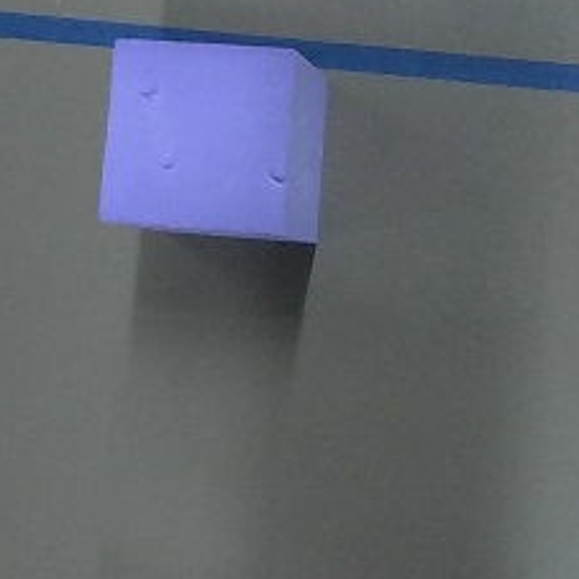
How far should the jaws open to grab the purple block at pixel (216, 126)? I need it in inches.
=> 2.9 in
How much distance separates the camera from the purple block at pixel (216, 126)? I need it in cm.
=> 38.0 cm
